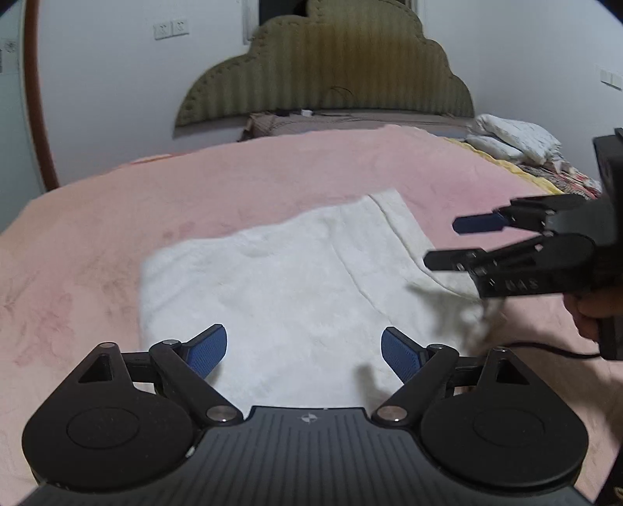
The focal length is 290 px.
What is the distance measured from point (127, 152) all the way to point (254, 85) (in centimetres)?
73.3

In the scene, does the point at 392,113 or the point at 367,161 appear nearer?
the point at 367,161

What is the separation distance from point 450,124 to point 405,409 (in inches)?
70.62

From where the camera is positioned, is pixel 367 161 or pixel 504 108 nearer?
pixel 367 161

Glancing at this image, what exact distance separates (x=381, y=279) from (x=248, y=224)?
0.216 meters

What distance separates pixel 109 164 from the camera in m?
1.198

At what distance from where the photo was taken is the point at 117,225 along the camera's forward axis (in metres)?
0.368

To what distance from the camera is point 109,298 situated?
247mm

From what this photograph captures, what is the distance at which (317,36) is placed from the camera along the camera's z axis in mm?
1196

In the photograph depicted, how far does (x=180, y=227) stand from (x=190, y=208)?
2.22 inches

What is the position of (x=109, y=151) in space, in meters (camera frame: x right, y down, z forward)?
(-1.023, -0.560, 1.163)

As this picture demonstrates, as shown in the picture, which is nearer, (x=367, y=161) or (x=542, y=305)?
(x=542, y=305)

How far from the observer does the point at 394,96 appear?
152.6cm

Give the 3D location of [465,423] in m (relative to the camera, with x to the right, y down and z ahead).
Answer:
(0.038, 0.039, 0.055)

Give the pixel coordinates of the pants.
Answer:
[280, 296]

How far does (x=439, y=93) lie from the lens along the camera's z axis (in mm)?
1598

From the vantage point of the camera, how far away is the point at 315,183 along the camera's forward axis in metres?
0.478

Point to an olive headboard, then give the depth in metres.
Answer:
(327, 66), 1.309 metres

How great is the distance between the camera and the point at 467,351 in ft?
0.612
